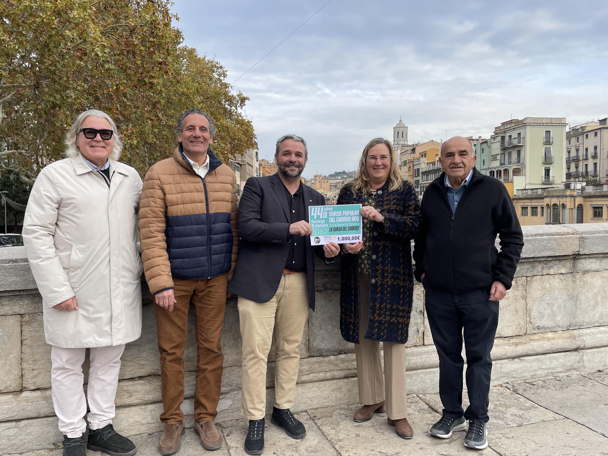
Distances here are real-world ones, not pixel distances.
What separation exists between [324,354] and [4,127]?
12941 millimetres

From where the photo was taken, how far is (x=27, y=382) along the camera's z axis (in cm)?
297

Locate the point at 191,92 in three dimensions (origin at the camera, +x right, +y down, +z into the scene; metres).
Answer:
(-4.65, -5.62, 18.72)

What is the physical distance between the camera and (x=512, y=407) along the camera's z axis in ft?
11.7

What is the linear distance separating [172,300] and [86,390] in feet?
3.34

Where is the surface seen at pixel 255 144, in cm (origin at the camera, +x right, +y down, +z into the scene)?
(-317, -545, 2974)

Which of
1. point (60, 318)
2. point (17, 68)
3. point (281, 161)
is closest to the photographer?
point (60, 318)

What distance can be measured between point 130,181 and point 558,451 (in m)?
3.22

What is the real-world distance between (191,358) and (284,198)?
4.49 feet

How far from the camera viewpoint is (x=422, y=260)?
3.30 meters

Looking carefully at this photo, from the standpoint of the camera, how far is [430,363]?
384 centimetres

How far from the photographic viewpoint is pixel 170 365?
2953mm

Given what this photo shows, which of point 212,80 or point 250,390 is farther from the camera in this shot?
point 212,80

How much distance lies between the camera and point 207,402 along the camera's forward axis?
3085 millimetres

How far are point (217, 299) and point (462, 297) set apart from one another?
1.63m

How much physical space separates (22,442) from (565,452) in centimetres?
348

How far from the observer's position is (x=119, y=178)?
9.29 feet

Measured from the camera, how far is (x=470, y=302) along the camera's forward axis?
118 inches

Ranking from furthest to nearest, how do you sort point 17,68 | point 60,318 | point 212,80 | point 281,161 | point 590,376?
point 212,80 → point 17,68 → point 590,376 → point 281,161 → point 60,318

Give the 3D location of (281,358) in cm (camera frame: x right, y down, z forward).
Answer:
(-16, 93, 320)

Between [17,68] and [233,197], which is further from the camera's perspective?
[17,68]

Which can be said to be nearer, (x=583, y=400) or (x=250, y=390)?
(x=250, y=390)

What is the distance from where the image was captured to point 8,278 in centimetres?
281
